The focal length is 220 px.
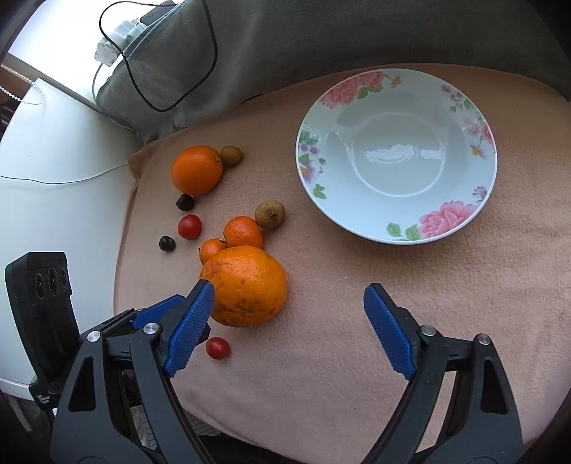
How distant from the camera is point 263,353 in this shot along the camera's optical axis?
0.561ft

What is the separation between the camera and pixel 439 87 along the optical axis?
0.131m

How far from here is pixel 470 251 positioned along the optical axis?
0.117 meters

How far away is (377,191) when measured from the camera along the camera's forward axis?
6.21 inches

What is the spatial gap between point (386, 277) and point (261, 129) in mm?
210

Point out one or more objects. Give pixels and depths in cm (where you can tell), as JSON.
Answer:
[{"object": "flowered plate", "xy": [393, 154], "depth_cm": 16.0}, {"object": "power strip", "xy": [111, 46]}, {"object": "grey blanket", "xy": [286, 43], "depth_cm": 15.8}, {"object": "black cable", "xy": [216, 52]}]

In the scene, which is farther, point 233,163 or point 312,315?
point 233,163

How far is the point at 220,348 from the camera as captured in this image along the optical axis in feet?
0.580

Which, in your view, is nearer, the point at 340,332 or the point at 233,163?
the point at 340,332

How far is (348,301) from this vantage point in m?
0.153

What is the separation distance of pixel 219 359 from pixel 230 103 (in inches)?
11.91

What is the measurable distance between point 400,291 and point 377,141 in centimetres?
12.3

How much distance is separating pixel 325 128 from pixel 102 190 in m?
0.421

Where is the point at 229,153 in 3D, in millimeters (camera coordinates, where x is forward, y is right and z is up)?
(239, -67, 84)

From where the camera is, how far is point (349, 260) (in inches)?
6.36

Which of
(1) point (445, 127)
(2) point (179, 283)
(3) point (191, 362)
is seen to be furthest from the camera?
(2) point (179, 283)

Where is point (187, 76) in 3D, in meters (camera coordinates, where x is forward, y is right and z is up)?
(0.213, -0.128, 0.191)

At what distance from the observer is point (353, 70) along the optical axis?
19.3 centimetres
